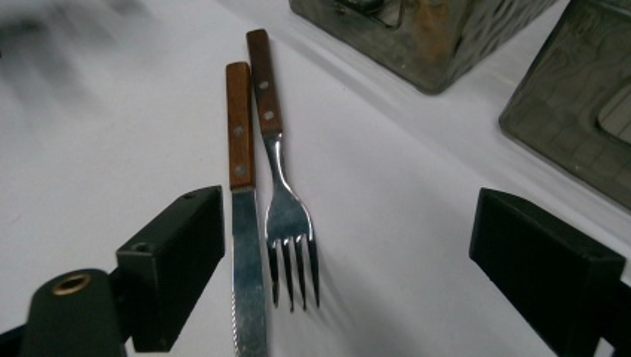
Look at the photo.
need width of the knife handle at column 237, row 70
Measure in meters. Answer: 0.014 m
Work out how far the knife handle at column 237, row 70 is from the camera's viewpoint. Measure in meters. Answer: 0.213 m
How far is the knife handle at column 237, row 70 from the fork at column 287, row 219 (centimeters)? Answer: 11.0 cm
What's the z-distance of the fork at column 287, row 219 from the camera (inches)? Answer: 6.6 in
